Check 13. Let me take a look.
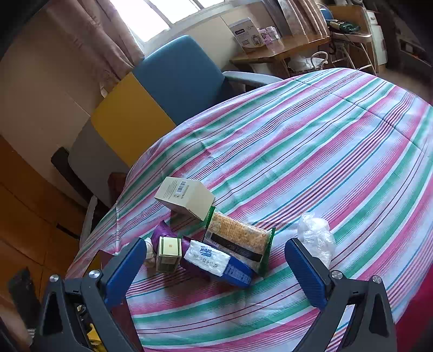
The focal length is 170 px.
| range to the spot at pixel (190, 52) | 650mm |
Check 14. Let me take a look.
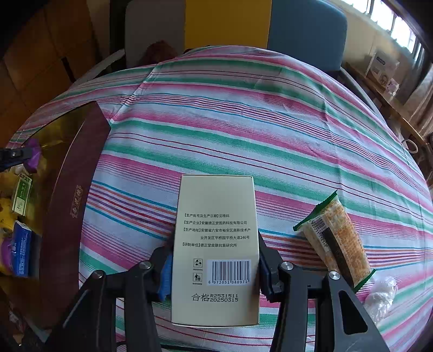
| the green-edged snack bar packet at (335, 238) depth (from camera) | 117mm |
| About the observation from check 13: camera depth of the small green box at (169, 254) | 198mm |
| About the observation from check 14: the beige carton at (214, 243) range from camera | 91mm |
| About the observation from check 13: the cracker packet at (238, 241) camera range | 194mm |
